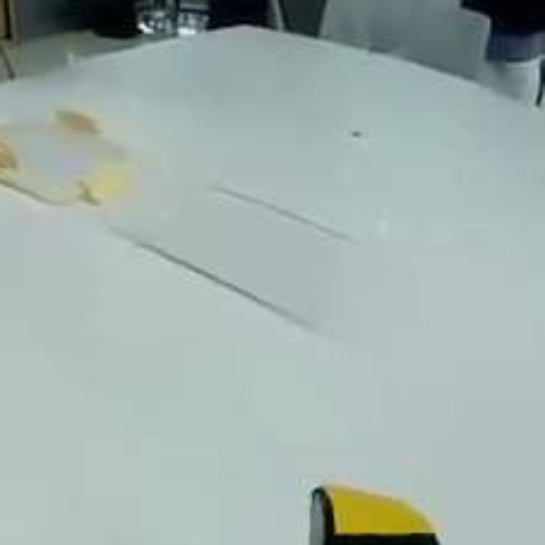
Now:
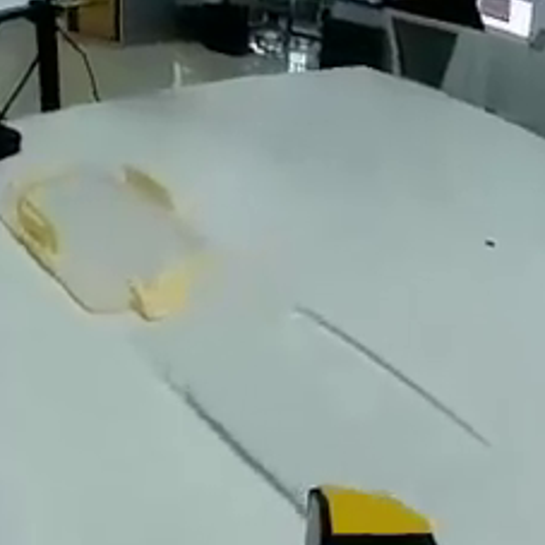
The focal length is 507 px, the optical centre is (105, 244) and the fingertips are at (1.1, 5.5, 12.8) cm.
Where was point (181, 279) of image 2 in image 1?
[115, 176]
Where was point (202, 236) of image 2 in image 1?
[127, 148]
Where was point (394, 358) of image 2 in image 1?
[300, 210]
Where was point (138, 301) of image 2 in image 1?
[86, 192]
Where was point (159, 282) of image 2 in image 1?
[100, 179]
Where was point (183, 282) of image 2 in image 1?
[118, 177]
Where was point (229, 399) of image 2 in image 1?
[171, 241]
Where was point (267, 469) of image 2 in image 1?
[210, 276]
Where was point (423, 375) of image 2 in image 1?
[321, 219]
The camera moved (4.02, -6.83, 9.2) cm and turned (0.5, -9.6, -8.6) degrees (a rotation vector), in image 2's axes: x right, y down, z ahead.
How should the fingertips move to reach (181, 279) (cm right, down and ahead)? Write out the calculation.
Same point in image 1: (115, 176)
Lens distortion: small
Without the rotation = (115, 176) rotated by (-0.5, 9.6, 8.6) degrees = (211, 188)
Parallax in y = 188 − 279 = -91 px
Pixels from centre = 188 − 244 = -56 px
Depth = (focal length × move down − pixels from centre × move ahead) / parallax = (507 × (-6.83) − (-56) × 9.2) / (-91) = (-3462.81 − (-515.2)) / (-91) = -2947.61 / (-91) = 32.4 cm
Right of the camera = (x − centre x) × depth / focal length = (181 − 105) × 32.4 / 507 = 4.9 cm
Down from the camera = (y − centre y) × depth / focal length = (279 − 244) × 32.4 / 507 = 2.2 cm
Offset = (right, down, depth) − fingertips = (4.9, 2.2, 32.4) − (1.1, 5.5, 12.8) = (3.8, -3.3, 19.6) cm
Between the fingers? no
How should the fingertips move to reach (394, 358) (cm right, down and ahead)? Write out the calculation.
Same point in image 1: (300, 210)
Lens distortion: too large to triangulate
Depth ≈ 26.4 cm
Right of the camera ≈ 17.4 cm
Down from the camera ≈ 6.9 cm
Offset = (right, down, depth) − fingertips = (17.4, 6.9, 26.4) − (1.1, 5.5, 12.8) = (16.3, 1.4, 13.6) cm
Between the fingers? no
